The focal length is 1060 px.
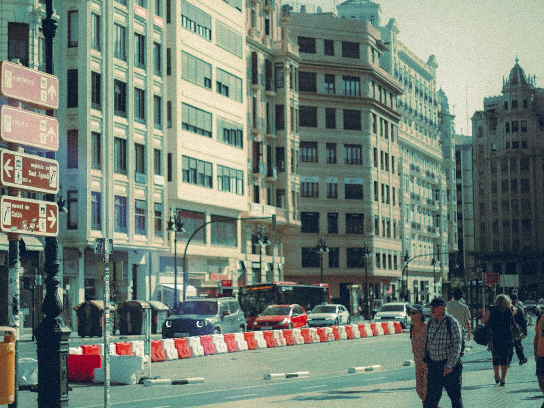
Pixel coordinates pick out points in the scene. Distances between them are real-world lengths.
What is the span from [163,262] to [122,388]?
40004mm

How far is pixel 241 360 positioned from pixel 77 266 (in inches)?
901

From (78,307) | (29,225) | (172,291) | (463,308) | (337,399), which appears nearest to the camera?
(29,225)

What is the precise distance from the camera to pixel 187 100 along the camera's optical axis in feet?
208

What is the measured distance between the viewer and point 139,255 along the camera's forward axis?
193ft

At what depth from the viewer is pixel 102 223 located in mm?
54071

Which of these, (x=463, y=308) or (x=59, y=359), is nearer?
(x=59, y=359)

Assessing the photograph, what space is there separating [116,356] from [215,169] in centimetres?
4389

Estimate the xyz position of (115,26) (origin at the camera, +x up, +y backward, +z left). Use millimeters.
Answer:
(9457, -55944, 8353)

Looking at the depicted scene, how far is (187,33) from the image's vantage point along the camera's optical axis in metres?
63.5

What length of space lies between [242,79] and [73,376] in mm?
49461

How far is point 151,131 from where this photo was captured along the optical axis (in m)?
59.2

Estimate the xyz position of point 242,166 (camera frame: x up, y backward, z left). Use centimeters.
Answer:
(256, -7168, 199)

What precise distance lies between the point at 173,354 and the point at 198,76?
34.3m

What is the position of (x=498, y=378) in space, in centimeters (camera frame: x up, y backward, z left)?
(-341, -2111, -443)

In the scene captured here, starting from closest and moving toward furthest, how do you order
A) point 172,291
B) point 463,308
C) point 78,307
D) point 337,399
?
point 337,399, point 463,308, point 78,307, point 172,291

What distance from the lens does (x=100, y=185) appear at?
5436 centimetres

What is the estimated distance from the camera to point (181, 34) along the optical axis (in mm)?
62635

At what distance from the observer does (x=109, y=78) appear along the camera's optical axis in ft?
181

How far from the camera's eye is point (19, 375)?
836 inches

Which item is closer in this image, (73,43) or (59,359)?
(59,359)

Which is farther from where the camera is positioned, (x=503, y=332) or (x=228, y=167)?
(x=228, y=167)

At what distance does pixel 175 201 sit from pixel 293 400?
43.6m
